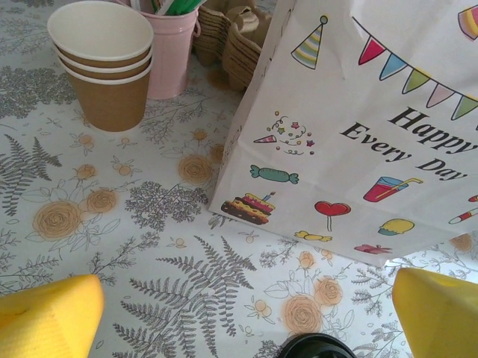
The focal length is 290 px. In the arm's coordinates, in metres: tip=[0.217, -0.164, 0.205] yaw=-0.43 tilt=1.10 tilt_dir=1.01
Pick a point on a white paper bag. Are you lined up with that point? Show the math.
White paper bag: pixel (351, 158)
Where the gripper would land if lowered vertically: (191, 350)
Gap right in the image ≈ 0.084 m
Gap up in the image ≈ 0.101 m
Image right, in the arm's axes = (cos(yaw), sin(yaw)) = (cos(-0.43), sin(-0.43)) = (0.909, -0.417)
Image up, in the arm's axes = (-sin(yaw), cos(yaw)) = (0.417, 0.909)
Move = gap right × image right + gap up × image up = 0.084 × (0.909, -0.417) + 0.101 × (0.417, 0.909) = (0.118, 0.057) m
New position = tip + move = (0.217, -0.164) + (0.118, 0.057) = (0.335, -0.107) m
Length of the move = √(0.118² + 0.057²) = 0.131 m
Lined up (within 0.02 m)? 0.131 ≥ 0.02, so no
